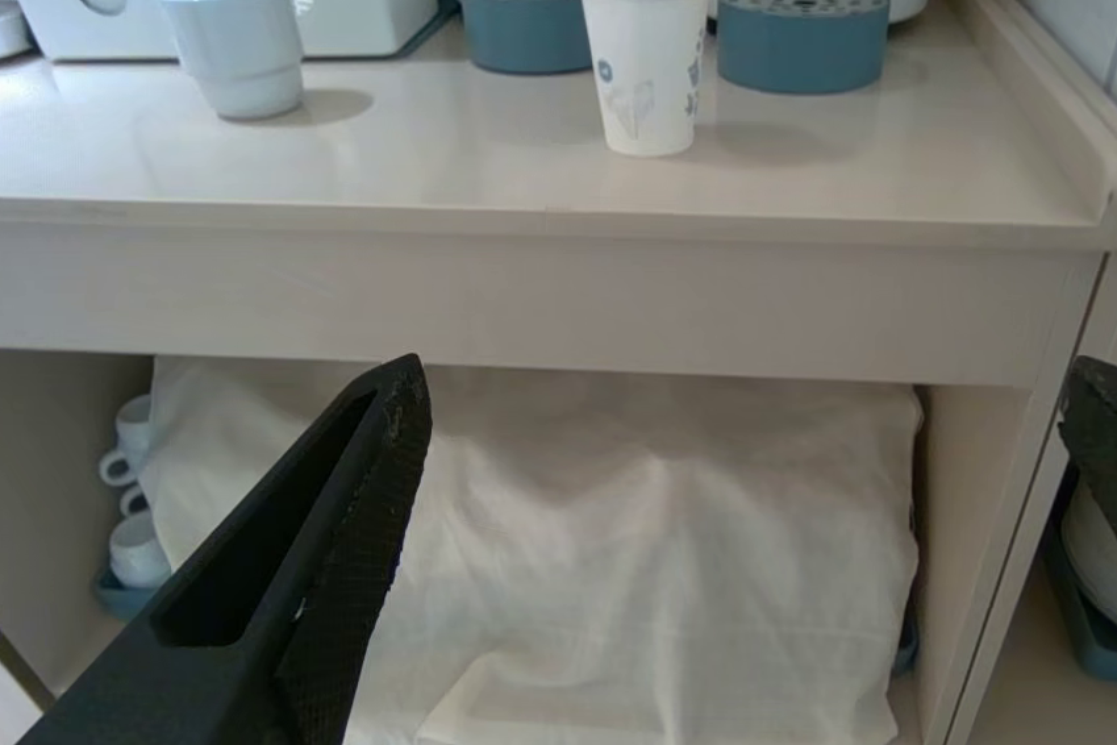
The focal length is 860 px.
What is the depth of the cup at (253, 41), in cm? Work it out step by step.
Actual size ≈ 7.2 cm
Opposite edges: (180, 60), (297, 31)
Apparent size = √((297 − 180)² + (60 − 31)²) = 121 px
Distance from the camera = focal length × actual size / apparent size = 860 × 7.2 / 121 = 51.2 cm
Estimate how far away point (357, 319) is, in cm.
49.5
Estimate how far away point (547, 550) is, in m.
0.728
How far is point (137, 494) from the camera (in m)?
0.864
